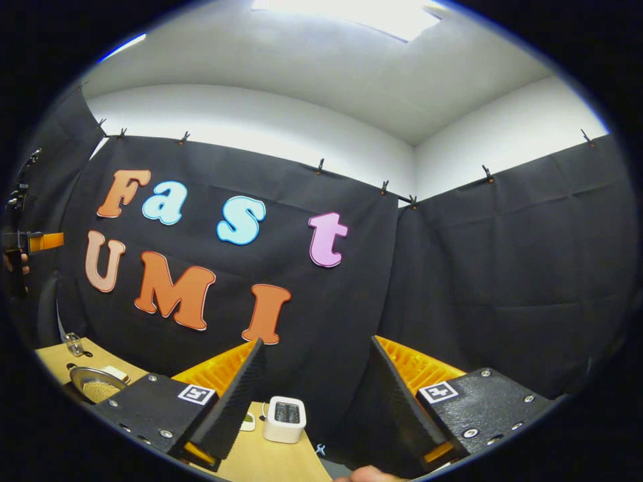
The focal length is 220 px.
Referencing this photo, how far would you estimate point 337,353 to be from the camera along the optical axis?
86.4 cm

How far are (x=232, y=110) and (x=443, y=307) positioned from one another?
7.950ft

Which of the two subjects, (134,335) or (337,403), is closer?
(134,335)

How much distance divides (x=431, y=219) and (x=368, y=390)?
103.5cm

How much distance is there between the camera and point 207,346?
2.363ft

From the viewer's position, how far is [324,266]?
0.948 metres

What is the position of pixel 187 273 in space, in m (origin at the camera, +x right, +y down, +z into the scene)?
(-0.551, 0.139, 0.778)

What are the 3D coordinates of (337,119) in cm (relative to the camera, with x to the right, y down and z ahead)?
(18.8, -146.0, 200.1)

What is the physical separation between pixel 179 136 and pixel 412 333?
96.25 inches

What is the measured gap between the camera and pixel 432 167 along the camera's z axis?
73.52 inches

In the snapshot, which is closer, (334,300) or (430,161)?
(334,300)

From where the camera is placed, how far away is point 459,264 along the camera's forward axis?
0.798m

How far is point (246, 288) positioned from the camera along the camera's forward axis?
834 mm

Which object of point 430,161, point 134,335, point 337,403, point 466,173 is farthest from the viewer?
point 430,161

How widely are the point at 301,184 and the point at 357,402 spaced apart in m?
1.266

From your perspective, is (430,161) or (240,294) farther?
(430,161)

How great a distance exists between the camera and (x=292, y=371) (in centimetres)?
79.9

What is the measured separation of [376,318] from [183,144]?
1454 mm

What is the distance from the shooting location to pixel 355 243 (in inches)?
40.23

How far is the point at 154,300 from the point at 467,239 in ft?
4.498

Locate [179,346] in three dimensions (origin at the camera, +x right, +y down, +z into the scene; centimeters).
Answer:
(-59.7, 48.9, 68.2)

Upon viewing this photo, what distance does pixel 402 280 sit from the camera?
3.384 ft

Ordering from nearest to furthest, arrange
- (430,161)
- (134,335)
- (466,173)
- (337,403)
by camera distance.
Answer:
(134,335) → (337,403) → (466,173) → (430,161)
